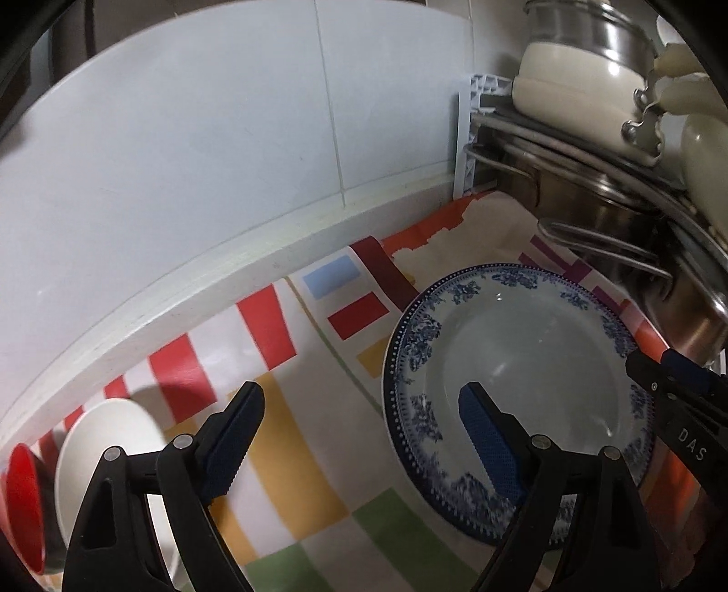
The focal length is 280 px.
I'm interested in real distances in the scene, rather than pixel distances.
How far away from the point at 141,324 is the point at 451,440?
0.223 metres

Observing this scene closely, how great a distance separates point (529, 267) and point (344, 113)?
0.194 metres

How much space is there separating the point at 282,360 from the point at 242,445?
9.7 cm

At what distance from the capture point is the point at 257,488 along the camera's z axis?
0.124 meters

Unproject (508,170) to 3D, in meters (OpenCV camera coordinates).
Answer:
(0.116, -0.110, 0.178)

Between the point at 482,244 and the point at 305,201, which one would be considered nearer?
the point at 305,201

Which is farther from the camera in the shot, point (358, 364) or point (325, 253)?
point (325, 253)

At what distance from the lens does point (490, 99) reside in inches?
7.43

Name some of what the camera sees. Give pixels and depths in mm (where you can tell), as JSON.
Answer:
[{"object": "white bowl", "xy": [85, 448]}, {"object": "checked cloth", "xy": [291, 460], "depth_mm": 136}, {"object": "red bowl", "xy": [22, 506]}, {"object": "cream pot", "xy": [578, 86]}, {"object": "white tiled wall", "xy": [181, 159], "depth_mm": 131}]

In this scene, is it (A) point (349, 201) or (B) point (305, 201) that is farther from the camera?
(A) point (349, 201)

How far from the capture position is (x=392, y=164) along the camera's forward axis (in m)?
0.229

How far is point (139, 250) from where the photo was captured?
146 mm

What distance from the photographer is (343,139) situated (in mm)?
188

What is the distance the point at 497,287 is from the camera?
0.195 meters

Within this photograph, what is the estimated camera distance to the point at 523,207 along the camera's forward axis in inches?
7.91

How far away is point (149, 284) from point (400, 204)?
0.223 metres

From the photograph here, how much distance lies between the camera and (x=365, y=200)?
231 millimetres

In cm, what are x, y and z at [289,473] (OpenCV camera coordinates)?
(-3.9, 9.0, 13.1)
